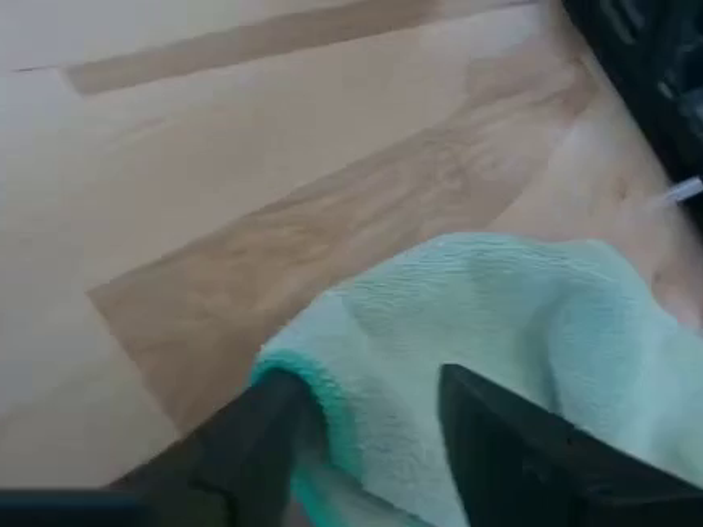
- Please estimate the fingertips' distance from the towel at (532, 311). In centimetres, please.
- ~8.3 cm
